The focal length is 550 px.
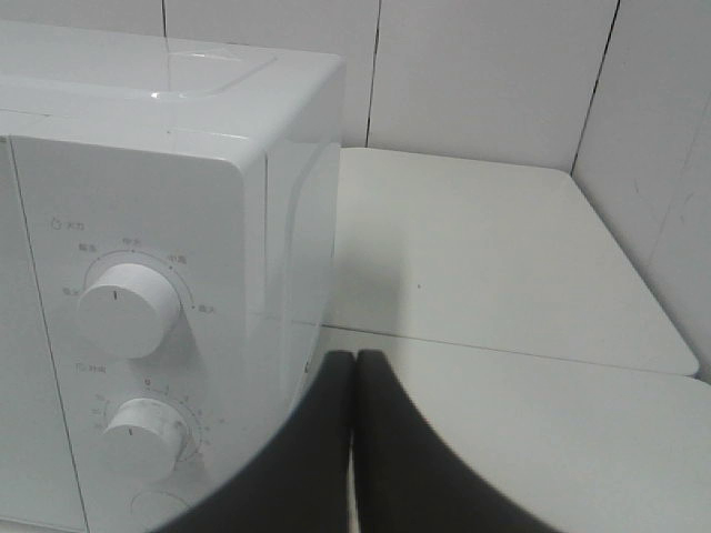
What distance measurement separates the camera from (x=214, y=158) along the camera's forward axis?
0.697 feet

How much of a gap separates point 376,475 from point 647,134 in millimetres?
681

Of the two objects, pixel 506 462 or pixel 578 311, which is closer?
pixel 506 462

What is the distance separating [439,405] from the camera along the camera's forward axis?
0.446 metres

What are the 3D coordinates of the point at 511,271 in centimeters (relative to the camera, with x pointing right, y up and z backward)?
(17.9, -2.9, -63.9)

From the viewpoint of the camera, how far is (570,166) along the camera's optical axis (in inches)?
34.88

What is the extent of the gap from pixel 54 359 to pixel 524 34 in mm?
749

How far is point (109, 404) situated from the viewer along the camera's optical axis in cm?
27.2

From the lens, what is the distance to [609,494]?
38.2cm

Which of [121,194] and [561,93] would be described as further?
[561,93]

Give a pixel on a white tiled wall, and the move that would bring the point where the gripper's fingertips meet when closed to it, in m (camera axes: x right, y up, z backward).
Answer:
(489, 78), offset (0.201, 0.283, -0.717)

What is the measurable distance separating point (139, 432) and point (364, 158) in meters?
0.729

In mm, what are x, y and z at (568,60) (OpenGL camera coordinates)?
(308, 269, -812)

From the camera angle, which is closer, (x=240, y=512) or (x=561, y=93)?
(x=240, y=512)

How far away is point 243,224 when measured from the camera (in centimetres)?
22.5

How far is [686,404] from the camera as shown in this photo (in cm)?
46.9

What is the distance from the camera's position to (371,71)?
0.838 m

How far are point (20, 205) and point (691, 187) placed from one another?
0.567 m
